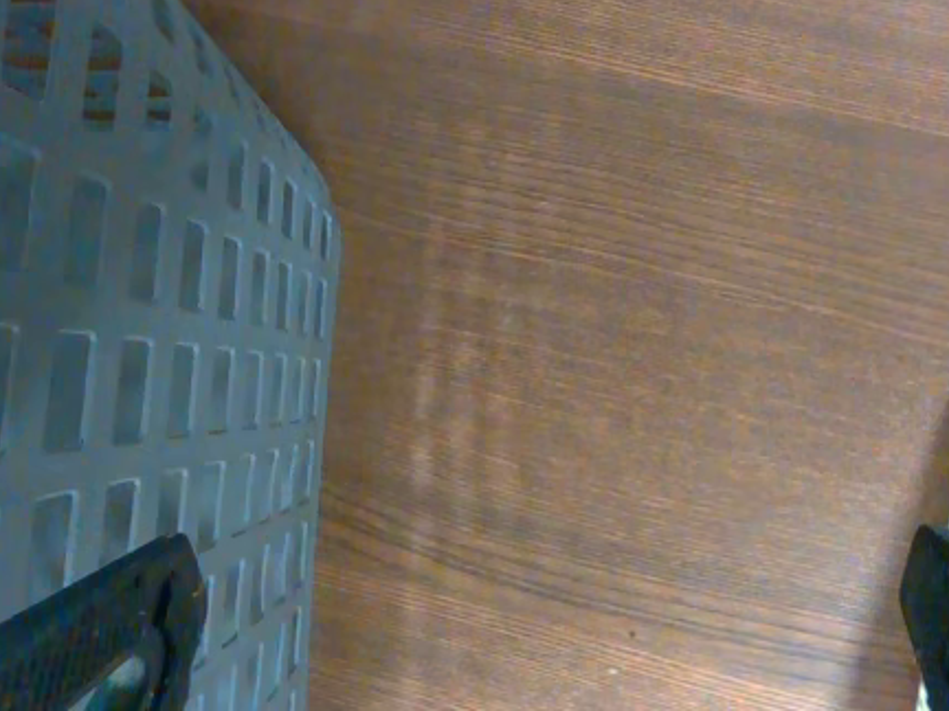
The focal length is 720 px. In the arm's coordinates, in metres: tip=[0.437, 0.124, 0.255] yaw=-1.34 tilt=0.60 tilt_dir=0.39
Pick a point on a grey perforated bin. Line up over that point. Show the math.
Grey perforated bin: pixel (99, 393)
Going straight down, the gripper lands at: (613, 457)
Offset right in the image ≈ -0.115 m
Offset up in the image ≈ 0.024 m
Image right, in the arm's axes = (cos(yaw), sin(yaw)) = (cos(-1.34), sin(-1.34)) = (0.229, -0.973)
Image up, in the arm's axes = (-sin(yaw), cos(yaw)) = (0.973, 0.229)
Move = offset right · image right + offset up · image up = -0.115 · (0.229, -0.973) + 0.024 · (0.973, 0.229) = (-0.003, 0.117) m
Goal = tip + move = (0.437, 0.124) + (-0.003, 0.117) = (0.434, 0.241) m
Length of the move = √((-0.003)² + 0.117²) = 0.117 m
Lined up before moving (within 0.02 m)? 0.117 ≥ 0.02, so no
